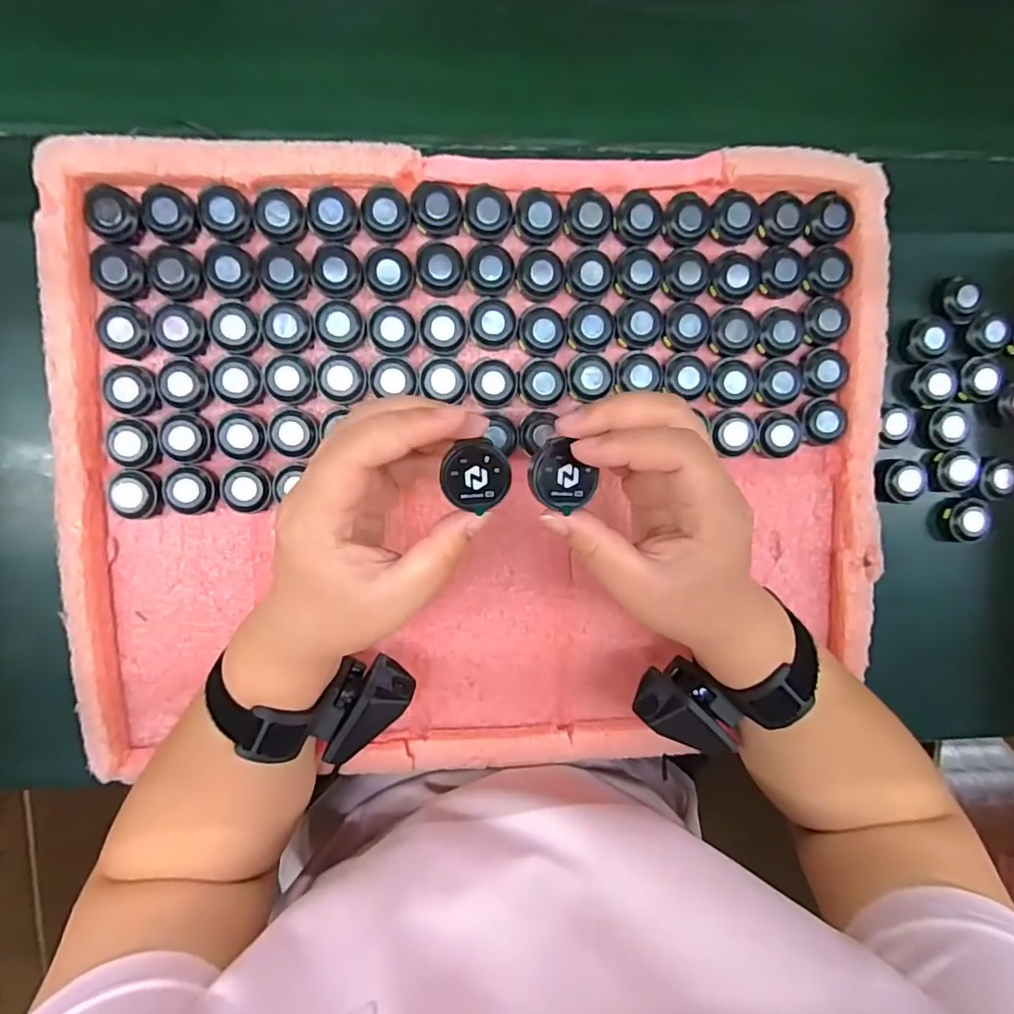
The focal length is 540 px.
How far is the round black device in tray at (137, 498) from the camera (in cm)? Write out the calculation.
Edge pixels: (107, 495), (161, 495)
Real span ≈ 3.2 cm
Span in pixels = 161 - 107 = 54 px
Distance from the camera = focal length * real span / span in pixels = 540 * 3.2 / 54 = 32.0 cm
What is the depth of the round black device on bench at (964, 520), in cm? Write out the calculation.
Edge pixels: (928, 520), (992, 520)
Real span ≈ 4.5 cm
Span in pixels = 992 - 928 = 64 px
Distance from the camera = focal length * real span / span in pixels = 540 * 4.5 / 64 = 38.0 cm
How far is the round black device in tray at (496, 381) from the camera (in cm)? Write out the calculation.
Edge pixels: (493, 360), (493, 407)
Real span ≈ 3.0 cm
Span in pixels = 407 - 360 = 47 px
Distance from the camera = focal length * real span / span in pixels = 540 * 3.0 / 47 = 34.5 cm
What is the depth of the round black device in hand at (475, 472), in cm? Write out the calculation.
Edge pixels: (479, 437), (479, 516)
Real span ≈ 3.3 cm
Span in pixels = 516 - 437 = 79 px
Distance from the camera = focal length * real span / span in pixels = 540 * 3.3 / 79 = 22.6 cm
